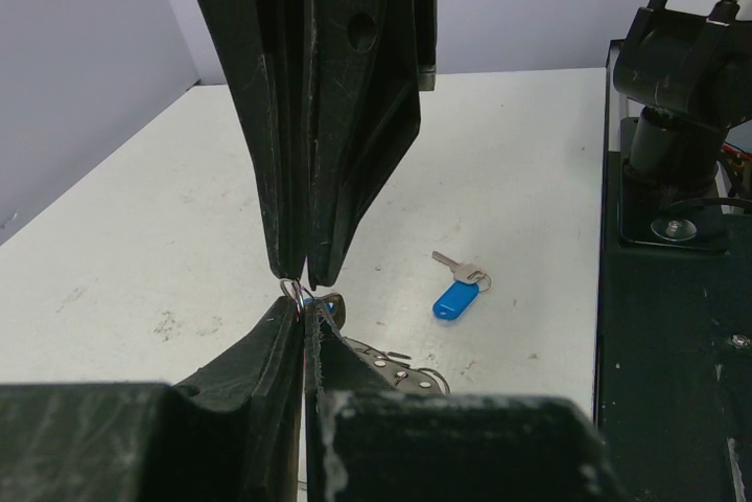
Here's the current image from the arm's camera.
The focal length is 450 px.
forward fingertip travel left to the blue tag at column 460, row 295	12.9 centimetres
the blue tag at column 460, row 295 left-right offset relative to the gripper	Right by 12.0 centimetres
